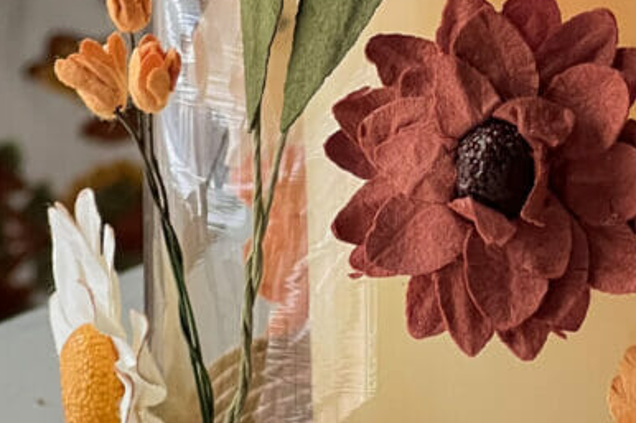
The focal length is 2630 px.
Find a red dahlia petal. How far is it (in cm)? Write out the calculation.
Pixel: (569, 288)
Opposite edges: (559, 330), (582, 227)
Apparent size = sqrt((582 - 559)**2 + (330 - 227)**2) = 106 px
Real size ~ 1.3 cm
Depth = focal length * real size / apparent size = 2630 * 1.3 / 106 = 32.3 cm
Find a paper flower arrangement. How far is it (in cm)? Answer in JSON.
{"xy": [501, 171], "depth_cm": 32.4}
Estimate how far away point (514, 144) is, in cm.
32.4
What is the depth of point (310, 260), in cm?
35.6
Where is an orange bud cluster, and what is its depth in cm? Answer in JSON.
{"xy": [111, 56], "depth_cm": 37.8}
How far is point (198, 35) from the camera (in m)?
0.375
